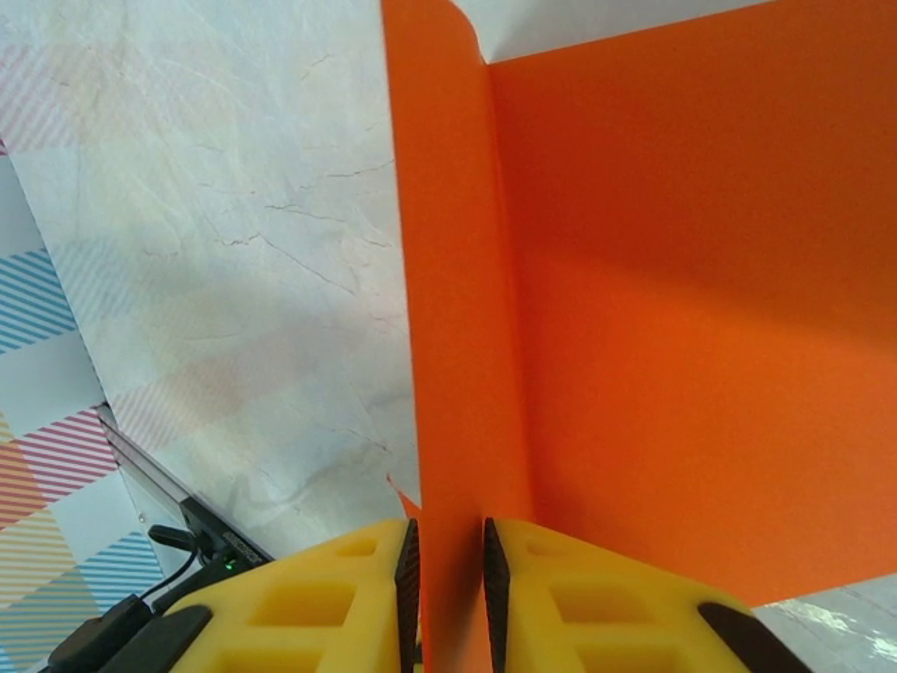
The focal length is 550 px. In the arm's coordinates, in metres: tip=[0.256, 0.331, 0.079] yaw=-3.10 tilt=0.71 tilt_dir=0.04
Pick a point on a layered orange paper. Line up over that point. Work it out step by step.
Layered orange paper: at (649, 218)
Where the gripper would land: (610, 399)
Offset right in the image ~ 0.002 m
Offset up in the image ~ 0.044 m
Image right, in the arm's axes = (cos(yaw), sin(yaw)) = (cos(-3.10), sin(-3.10)) = (-0.999, -0.042)
Image up, in the arm's axes = (-sin(yaw), cos(yaw)) = (0.042, -0.999)
Move = offset right * image right + offset up * image up = 0.002 * (-0.999, -0.042) + 0.044 * (0.042, -0.999) = (0.000, -0.044) m
Target = tip + move = (0.256, 0.331) + (0.000, -0.044) = (0.256, 0.287) m
Distance to move = sqrt(0.000**2 + (-0.044)**2) = 0.044 m
Already lined up (within 0.02 m)? 0.044 >= 0.02, so no
